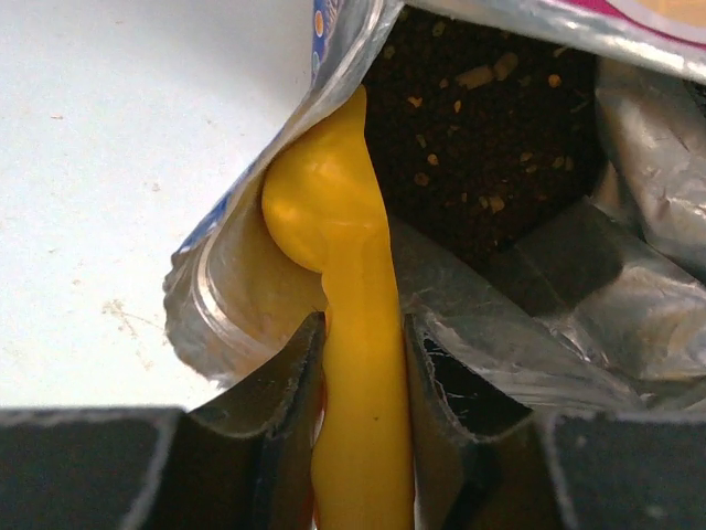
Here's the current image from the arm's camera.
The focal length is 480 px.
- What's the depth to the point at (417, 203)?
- around 27.0 centimeters
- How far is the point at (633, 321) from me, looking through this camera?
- around 20.9 centimeters
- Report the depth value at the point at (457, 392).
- around 8.4 centimeters
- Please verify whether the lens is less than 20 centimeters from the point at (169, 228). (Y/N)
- N
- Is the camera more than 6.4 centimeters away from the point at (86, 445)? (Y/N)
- N
